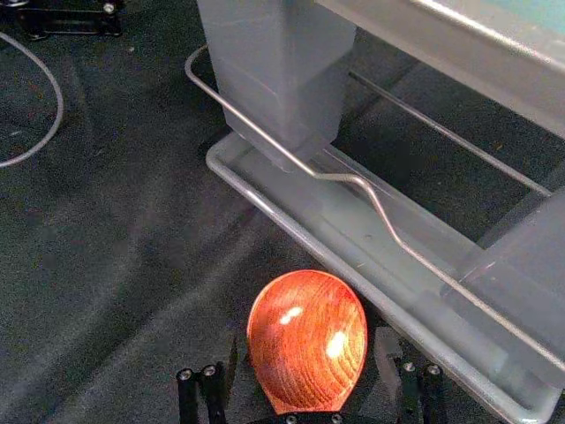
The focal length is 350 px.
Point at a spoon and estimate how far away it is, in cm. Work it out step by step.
Pixel: (306, 326)
Edge pixels: (249, 344), (366, 338)
Size in pixels = sqrt((366 - 249)^2 + (344 - 338)^2) = 117 px
Physical size: about 5.9 cm
Depth = focal length * physical size / size in pixels = 350 * 5.9 / 117 = 17.6 cm
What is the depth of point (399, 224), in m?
0.22
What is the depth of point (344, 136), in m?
0.27
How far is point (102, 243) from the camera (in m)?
0.22
